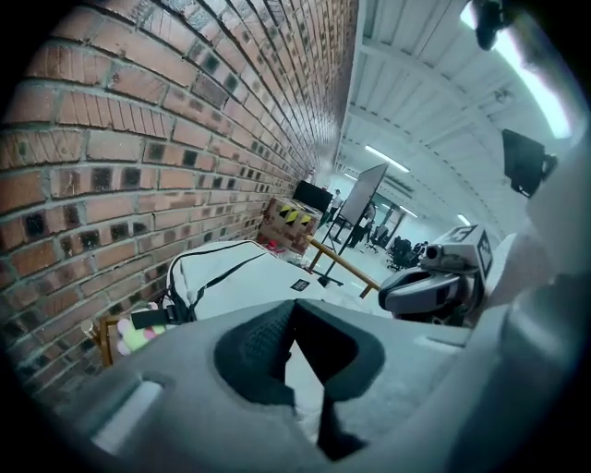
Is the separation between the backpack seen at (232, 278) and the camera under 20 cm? No.
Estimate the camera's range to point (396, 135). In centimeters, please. Seen from the camera, point (396, 135) lies at a depth of 200.3 cm.
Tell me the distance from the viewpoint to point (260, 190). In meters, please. Measured from the camera, point (260, 190) is 0.794 m away.
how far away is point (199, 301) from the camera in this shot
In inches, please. From where the picture was taken, point (199, 301) is about 8.4 in away.
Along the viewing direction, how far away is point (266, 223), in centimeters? The distance between the lens and point (266, 223) is 105.3 cm.
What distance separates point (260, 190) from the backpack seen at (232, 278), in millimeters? Point (260, 190) and the backpack seen at (232, 278) sit about 621 mm from each other.
